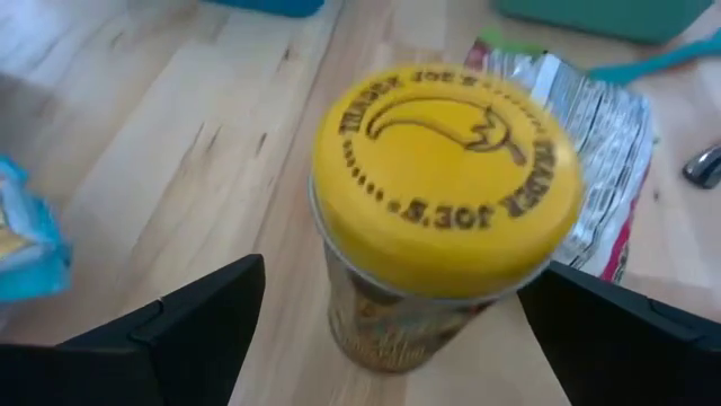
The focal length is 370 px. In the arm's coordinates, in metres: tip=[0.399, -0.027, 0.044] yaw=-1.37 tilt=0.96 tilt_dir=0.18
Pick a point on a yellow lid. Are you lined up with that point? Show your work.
Yellow lid: at (445, 192)
Where the gripper would land if it went straight down: (396, 270)
Offset right in the image ~ 0.002 m
Offset up in the image ~ -0.013 m (measured parallel to the ground, though from here the point appears above the landing spot)
Image right, in the arm's axes = (cos(yaw), sin(yaw)) = (cos(-1.37), sin(-1.37)) = (0.199, -0.980)
Image up, in the arm's axes = (-sin(yaw), cos(yaw)) = (0.980, 0.199)
Move = offset right * image right + offset up * image up = 0.002 * (0.199, -0.980) + (-0.013) * (0.980, 0.199) = (-0.012, -0.005) m
Goal = tip + move = (0.399, -0.027) + (-0.012, -0.005) = (0.387, -0.032) m
Distance to move = sqrt((-0.012)**2 + (-0.005)**2) = 0.013 m
Lined up (within 0.02 m)? 0.013 < 0.02, so yes
